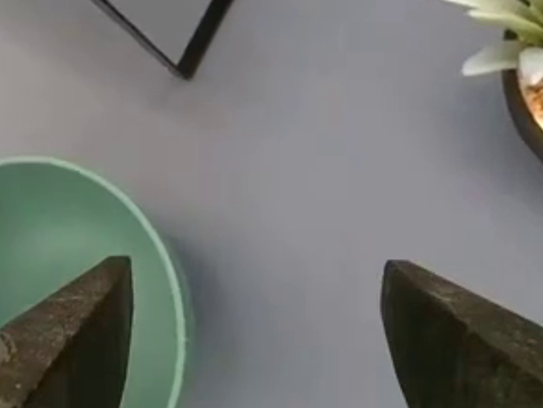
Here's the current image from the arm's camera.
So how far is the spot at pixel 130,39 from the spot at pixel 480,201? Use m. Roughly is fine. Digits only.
0.21

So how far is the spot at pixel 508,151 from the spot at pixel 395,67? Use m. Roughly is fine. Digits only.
0.07

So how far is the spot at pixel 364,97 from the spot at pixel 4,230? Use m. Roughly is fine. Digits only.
0.19

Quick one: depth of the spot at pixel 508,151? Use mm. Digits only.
288

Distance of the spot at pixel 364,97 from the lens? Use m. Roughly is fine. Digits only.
0.30

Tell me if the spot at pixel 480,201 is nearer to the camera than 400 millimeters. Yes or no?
yes

